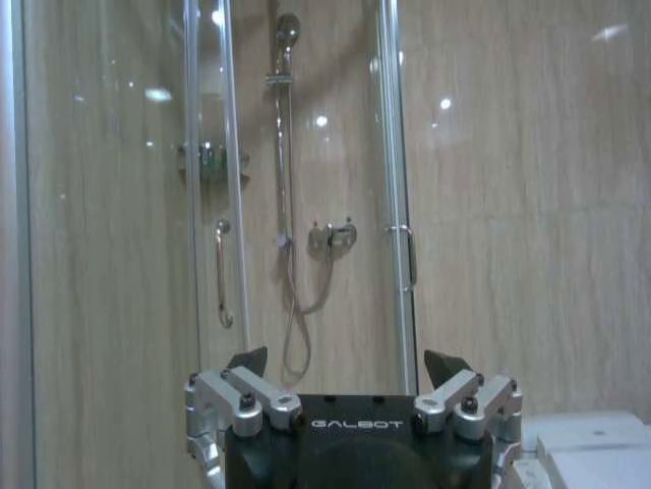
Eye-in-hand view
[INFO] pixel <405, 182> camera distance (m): 1.04
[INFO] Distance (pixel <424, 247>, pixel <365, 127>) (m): 0.47
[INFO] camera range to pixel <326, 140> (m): 1.48
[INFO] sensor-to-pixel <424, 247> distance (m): 1.43
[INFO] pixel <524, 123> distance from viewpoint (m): 1.43
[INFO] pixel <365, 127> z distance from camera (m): 1.48
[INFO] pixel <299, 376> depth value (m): 1.43
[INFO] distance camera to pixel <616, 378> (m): 1.36
